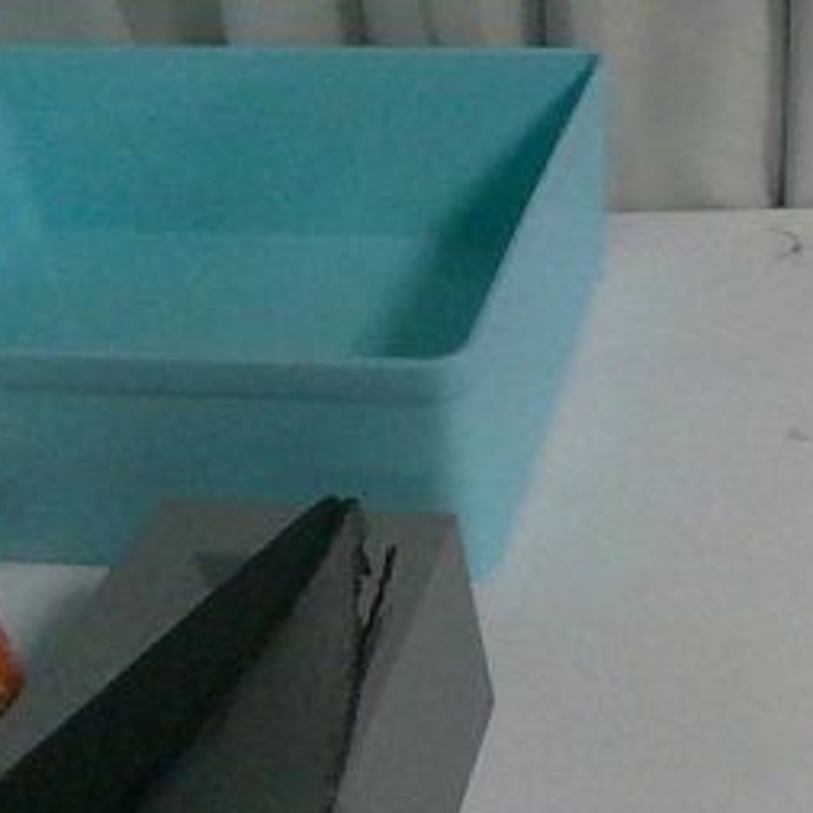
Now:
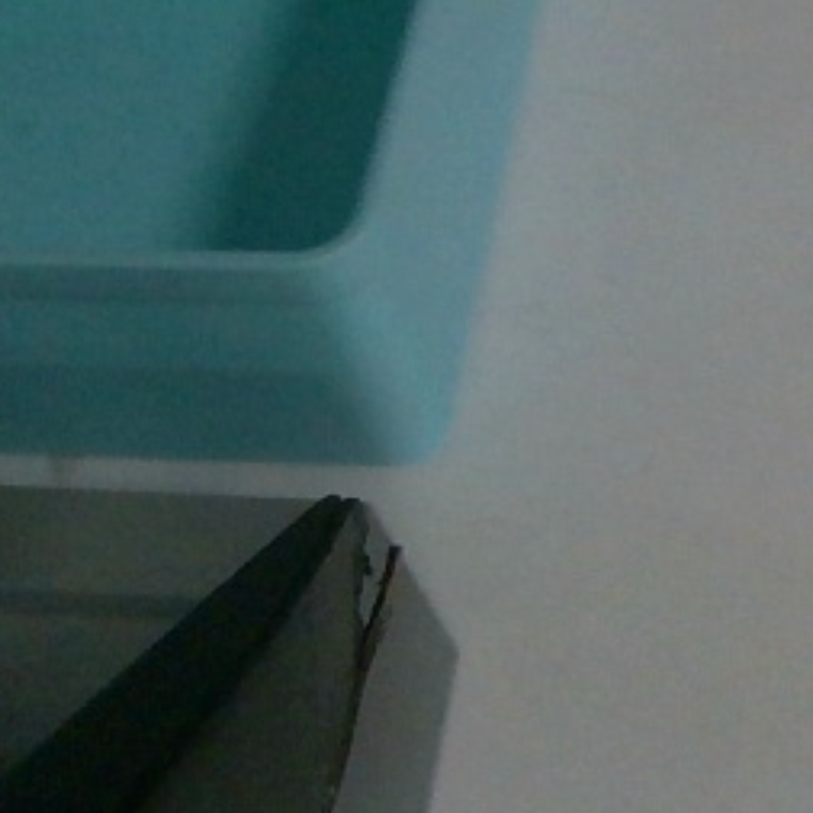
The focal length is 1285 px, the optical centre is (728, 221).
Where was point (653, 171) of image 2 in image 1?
[666, 406]
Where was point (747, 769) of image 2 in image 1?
[706, 786]
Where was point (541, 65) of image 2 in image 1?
[588, 338]
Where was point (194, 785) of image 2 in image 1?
on the gripper
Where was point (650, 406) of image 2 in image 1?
[652, 553]
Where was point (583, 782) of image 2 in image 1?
[581, 791]
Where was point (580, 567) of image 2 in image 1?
[591, 653]
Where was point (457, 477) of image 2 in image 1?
[504, 593]
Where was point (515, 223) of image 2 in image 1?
[561, 436]
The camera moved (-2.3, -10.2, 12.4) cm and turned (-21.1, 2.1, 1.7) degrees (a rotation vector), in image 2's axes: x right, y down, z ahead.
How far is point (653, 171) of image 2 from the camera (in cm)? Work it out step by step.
Match in image 1: (666, 406)
Lens distortion: small
Without the rotation = (666, 406) rotated by (21.1, -2.1, -1.7) degrees = (615, -71)
Parallax in y = -71 - 171 = -242 px
Pixels from centre = -71 - 221 = -292 px
Depth = (focal length * move down - pixels from centre * move ahead) / parallax = (1285 * (-10.2) - (-292) * 12.4) / (-242) = (-13107 - (-3620.8)) / (-242) = -9486.2 / (-242) = 39.2 cm
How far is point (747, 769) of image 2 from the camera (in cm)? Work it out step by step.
Match in image 1: (706, 786)
Lens distortion: small
Without the rotation = (706, 786) rotated by (21.1, -2.1, -1.7) degrees = (671, 281)
Parallax in y = 281 - 769 = -488 px
Pixels from centre = 281 - 221 = 60 px
Depth = (focal length * move down - pixels from centre * move ahead) / parallax = (1285 * (-10.2) - 60 * 12.4) / (-488) = (-13107 - 744) / (-488) = -13851 / (-488) = 28.4 cm
